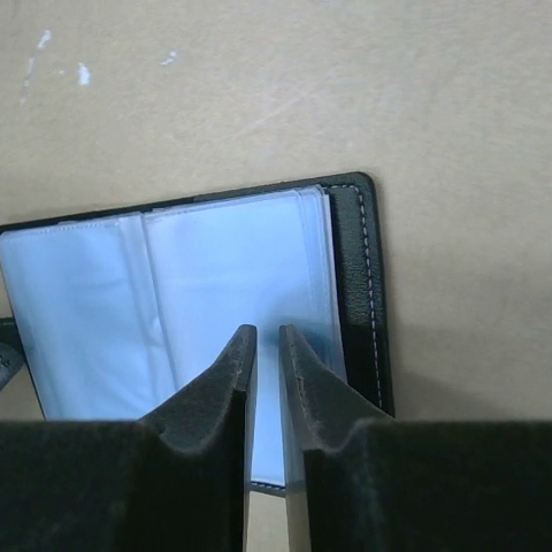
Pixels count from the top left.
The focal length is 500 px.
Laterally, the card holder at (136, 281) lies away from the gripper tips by 4.6 centimeters to the left.
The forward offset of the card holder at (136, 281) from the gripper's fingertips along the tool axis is 2.8 centimeters.
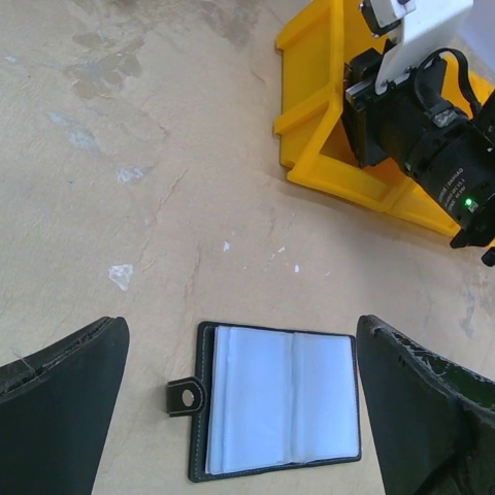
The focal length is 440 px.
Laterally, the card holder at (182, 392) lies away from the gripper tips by 4.1 centimeters to the left.
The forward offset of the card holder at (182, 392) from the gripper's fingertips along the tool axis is 3.6 centimeters.
